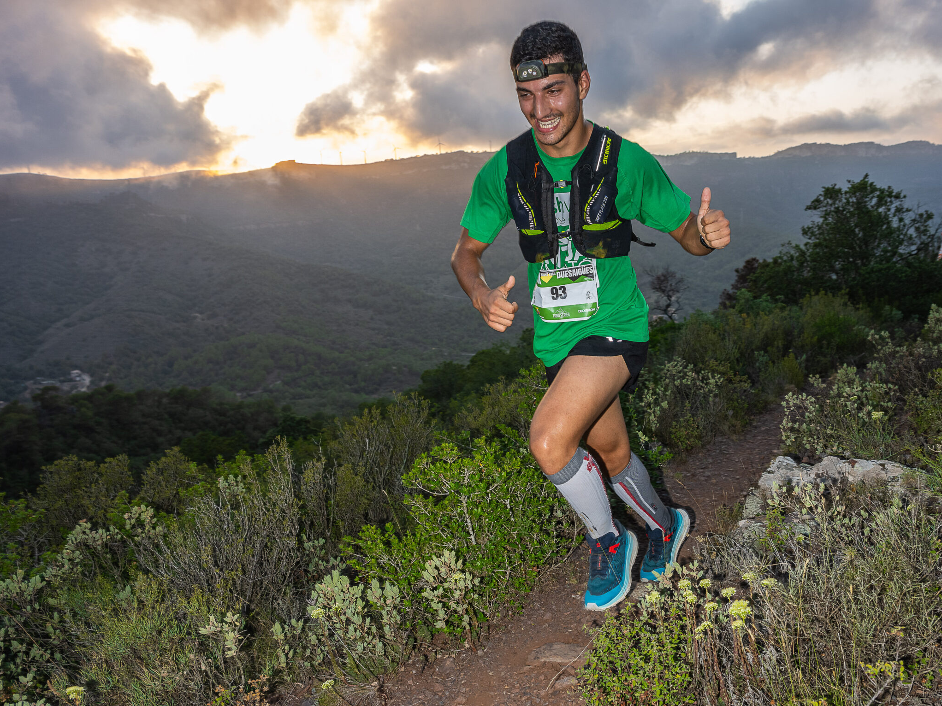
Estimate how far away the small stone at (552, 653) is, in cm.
218.2
